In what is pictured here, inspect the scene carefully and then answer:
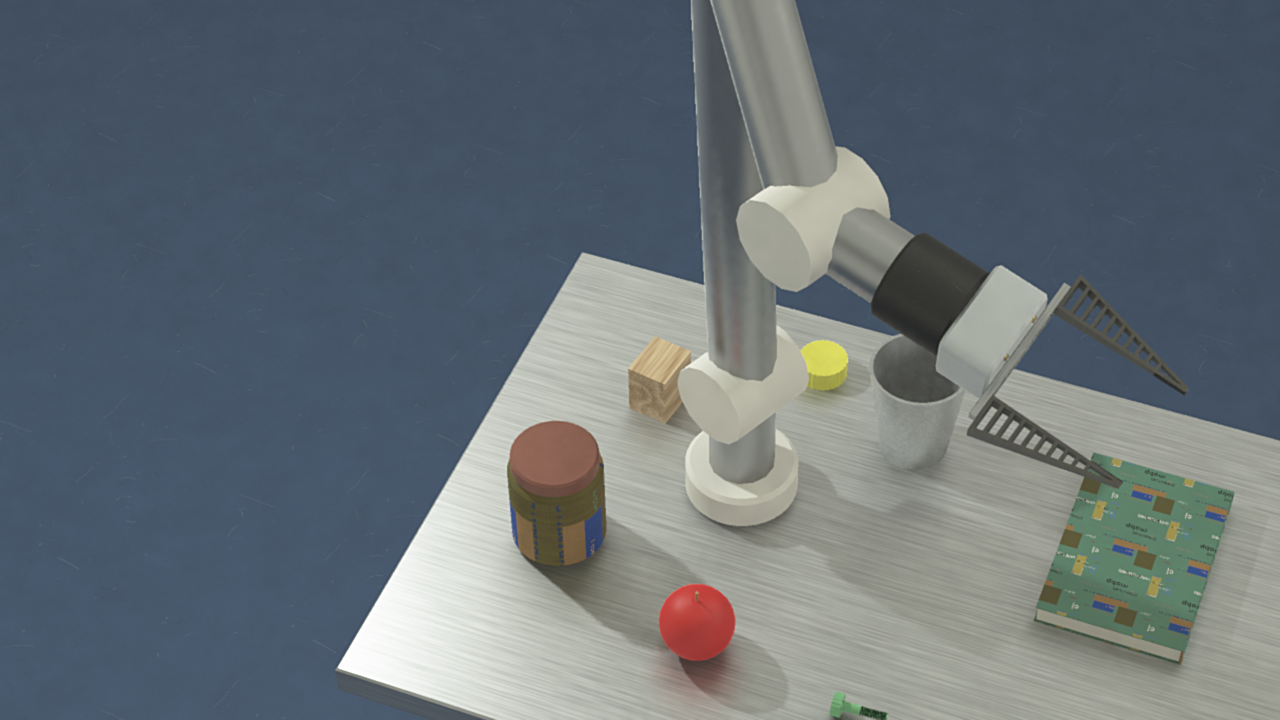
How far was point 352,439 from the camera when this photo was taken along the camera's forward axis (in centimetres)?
337.9

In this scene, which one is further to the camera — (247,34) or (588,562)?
(247,34)

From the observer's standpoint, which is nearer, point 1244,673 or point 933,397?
point 1244,673

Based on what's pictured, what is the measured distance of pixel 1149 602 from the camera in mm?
2060

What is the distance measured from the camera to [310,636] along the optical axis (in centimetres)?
315.7

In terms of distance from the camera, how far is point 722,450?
6.922ft

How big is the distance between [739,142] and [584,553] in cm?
42.1

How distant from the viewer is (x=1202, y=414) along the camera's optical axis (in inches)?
133.14

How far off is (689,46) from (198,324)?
2.962 ft

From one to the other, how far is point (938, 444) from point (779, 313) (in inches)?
9.05

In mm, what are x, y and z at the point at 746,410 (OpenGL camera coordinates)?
(85, -40, -2039)

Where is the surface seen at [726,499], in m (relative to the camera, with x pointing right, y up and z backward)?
(0.072, -0.116, -2.123)

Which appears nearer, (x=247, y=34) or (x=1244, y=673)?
(x=1244, y=673)

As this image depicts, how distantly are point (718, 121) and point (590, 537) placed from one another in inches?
16.42

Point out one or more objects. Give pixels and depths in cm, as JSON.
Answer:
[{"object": "jar", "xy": [556, 493], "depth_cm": 205.0}, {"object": "cap", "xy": [825, 364], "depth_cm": 224.6}]

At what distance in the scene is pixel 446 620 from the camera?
2083 mm

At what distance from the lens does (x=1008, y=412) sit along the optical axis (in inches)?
67.69

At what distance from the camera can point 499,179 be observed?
3721 mm
